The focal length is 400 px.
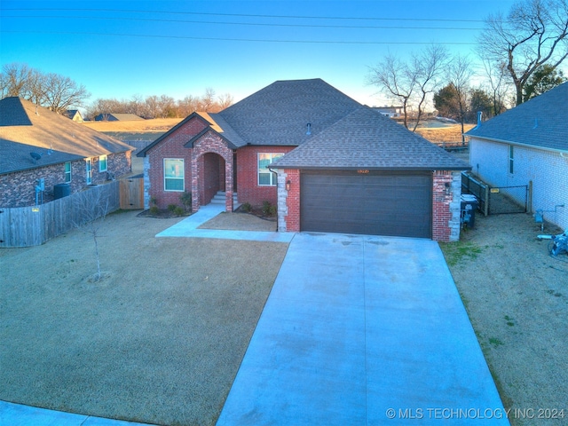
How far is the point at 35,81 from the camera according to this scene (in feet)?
171

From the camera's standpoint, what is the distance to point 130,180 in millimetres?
20562

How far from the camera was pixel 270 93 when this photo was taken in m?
23.0

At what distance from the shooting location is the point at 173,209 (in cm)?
1906

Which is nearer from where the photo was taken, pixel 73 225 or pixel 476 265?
pixel 476 265

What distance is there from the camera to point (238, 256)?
12.6m

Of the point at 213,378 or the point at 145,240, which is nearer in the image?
the point at 213,378

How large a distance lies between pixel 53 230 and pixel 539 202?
18457 mm

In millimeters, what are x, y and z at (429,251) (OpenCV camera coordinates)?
(4536, 1207, 12570)

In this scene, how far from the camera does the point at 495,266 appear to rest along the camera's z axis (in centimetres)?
1107

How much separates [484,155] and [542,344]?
18.4m

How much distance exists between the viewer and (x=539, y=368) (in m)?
6.96

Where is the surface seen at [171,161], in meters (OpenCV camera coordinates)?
(-5.53, -2.56, 19.81)

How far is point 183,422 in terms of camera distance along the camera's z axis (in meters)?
6.12

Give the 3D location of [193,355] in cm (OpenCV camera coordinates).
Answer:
(-172, 272, 769)

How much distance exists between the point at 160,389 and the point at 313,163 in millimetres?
9503

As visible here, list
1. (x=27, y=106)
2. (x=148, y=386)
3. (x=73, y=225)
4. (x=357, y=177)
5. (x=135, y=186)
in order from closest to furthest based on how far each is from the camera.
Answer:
1. (x=148, y=386)
2. (x=357, y=177)
3. (x=73, y=225)
4. (x=135, y=186)
5. (x=27, y=106)

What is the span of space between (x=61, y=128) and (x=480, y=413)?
2782 cm

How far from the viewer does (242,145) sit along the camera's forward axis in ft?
61.5

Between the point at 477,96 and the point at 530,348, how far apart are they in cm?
4736

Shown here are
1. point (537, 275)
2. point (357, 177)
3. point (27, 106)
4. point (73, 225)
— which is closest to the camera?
point (537, 275)

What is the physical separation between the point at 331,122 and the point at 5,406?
56.4 ft

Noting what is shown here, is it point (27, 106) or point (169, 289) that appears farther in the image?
point (27, 106)
